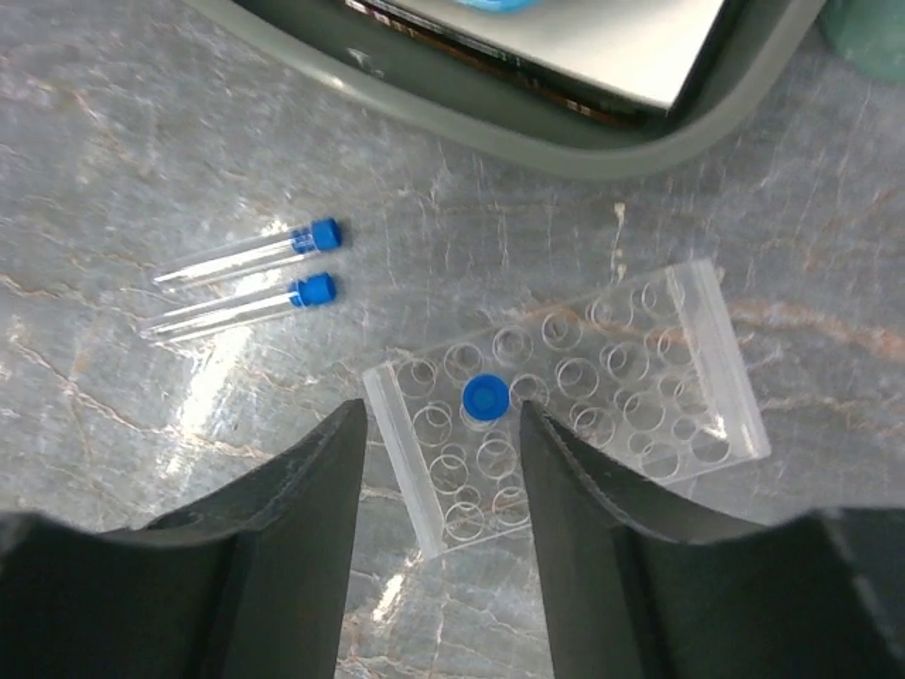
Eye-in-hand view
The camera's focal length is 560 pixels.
Left/right offset of the cap at pixel (316, 290) with respect to the end effector (metres)? Roughly is fine.
=> 0.05m to the left or so.
How much does the wrist need to advance for the fingertips to be even with the grey tray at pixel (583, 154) (metres)? Roughly is fine.
=> Approx. 0.07m.
How far must I translate sideways so my jaws align with the blue-capped vial at pixel (252, 255) (metres)? Roughly is fine.
=> About 0.08m to the left.
Sideways, where's the grey tray compared to the fingertips (metres)? Roughly is fine.
=> From here, 0.04m to the right.
How far forward of the tool tip is the blue-capped vial at pixel (252, 255), along the tool axis (metres)? Roughly is fine.
=> Approx. 0.10m.
How far ahead of your fingertips is the cap at pixel (316, 290), counting only the way the gripper faces (metres)? Roughly is fine.
=> The cap at pixel (316, 290) is 0.08m ahead.
